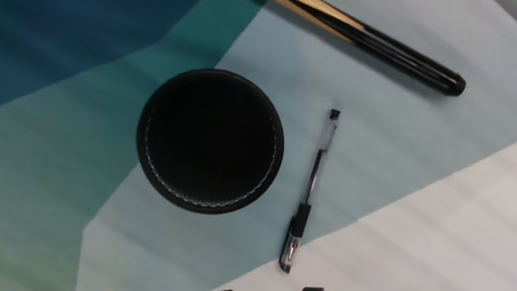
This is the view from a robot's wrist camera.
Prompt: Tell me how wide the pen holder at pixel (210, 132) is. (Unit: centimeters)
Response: The pen holder at pixel (210, 132): about 9.0 centimeters.

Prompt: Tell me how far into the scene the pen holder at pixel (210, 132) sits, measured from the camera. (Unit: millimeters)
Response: Roughly 365 millimeters from the viewpoint.

